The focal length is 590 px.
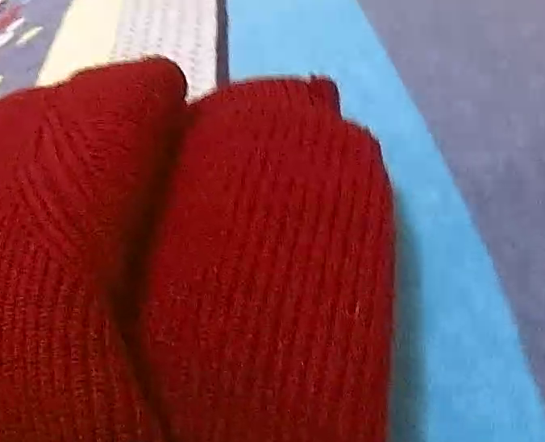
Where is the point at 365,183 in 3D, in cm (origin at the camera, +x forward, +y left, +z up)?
(18.7, -2.9, 1.2)

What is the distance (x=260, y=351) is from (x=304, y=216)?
0.148 feet

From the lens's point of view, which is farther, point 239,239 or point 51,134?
point 51,134

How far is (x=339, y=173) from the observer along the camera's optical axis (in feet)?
0.623

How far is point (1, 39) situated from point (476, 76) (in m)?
0.688

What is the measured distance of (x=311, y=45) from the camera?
39.3 cm

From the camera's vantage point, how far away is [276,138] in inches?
8.06

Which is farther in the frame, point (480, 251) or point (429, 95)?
point (429, 95)

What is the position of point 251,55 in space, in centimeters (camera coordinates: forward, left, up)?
(41.6, 1.6, 11.8)

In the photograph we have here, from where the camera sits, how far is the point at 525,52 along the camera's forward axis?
313 mm

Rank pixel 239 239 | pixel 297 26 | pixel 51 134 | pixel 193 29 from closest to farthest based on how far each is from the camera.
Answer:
pixel 239 239
pixel 51 134
pixel 297 26
pixel 193 29

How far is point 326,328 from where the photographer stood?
154mm

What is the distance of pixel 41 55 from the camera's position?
623mm

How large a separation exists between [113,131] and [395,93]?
0.170m

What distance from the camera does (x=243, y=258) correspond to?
170 millimetres

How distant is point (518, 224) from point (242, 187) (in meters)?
0.118

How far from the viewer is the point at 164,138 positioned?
21.6 cm

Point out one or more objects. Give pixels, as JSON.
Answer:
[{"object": "dark red knitted garment", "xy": [118, 278]}]
